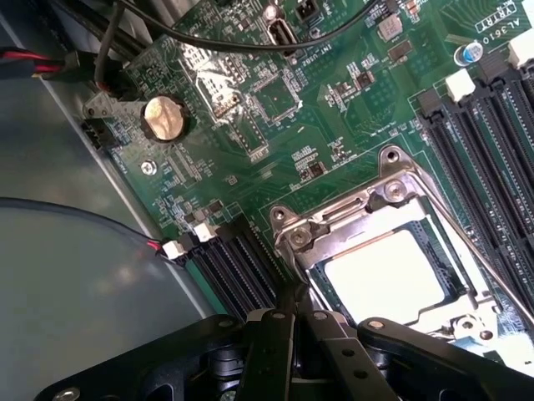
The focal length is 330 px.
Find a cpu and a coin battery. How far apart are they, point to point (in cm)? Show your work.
Cpu: pixel (385, 276), depth ≈ 14.6 cm
Coin battery: pixel (163, 117), depth ≈ 15.1 cm
Gap across the image ≈ 12.4 cm
Depth gap = 15.1 − 14.6 = 0.5 cm
Distance = √(gap across the image² + depth gap²) = √(12.4² + 0.5²) = 12.4 cm
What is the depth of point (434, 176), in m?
0.135
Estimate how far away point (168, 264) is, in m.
0.174
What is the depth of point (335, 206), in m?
0.145
